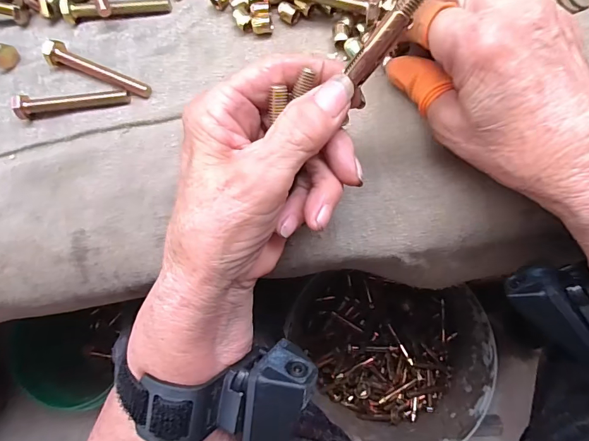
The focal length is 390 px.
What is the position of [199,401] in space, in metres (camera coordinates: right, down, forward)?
(-0.046, 0.088, 0.192)

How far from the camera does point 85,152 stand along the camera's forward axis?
0.757 ft

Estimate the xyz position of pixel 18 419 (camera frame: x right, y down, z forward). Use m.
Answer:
(-0.493, 0.356, 0.717)

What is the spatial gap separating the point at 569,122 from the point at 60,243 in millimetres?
259

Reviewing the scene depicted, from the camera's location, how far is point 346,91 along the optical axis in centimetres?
16.0

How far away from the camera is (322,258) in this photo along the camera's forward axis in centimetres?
22.1

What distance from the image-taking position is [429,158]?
20.9 centimetres

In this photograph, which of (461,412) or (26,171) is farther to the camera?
(461,412)

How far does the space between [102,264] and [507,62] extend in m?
0.226

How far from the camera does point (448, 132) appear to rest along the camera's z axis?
182 millimetres

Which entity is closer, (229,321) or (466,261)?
(229,321)

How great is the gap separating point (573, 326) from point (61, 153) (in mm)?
307

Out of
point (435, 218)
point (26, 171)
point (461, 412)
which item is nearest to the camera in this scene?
point (435, 218)

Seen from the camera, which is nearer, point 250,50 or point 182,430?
point 182,430

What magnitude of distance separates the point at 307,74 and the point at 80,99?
16.1cm

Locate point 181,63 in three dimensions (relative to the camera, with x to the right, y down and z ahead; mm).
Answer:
(-69, -96, 243)

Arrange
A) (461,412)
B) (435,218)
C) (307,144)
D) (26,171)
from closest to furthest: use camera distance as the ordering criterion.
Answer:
(307,144) < (435,218) < (26,171) < (461,412)

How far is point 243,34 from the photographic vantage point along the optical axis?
9.45 inches

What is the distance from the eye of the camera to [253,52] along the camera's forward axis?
238 millimetres

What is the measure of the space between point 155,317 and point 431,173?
0.156m

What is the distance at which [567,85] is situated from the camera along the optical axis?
15.3 centimetres

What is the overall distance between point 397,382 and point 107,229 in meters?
0.462

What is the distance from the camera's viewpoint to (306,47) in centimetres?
23.4
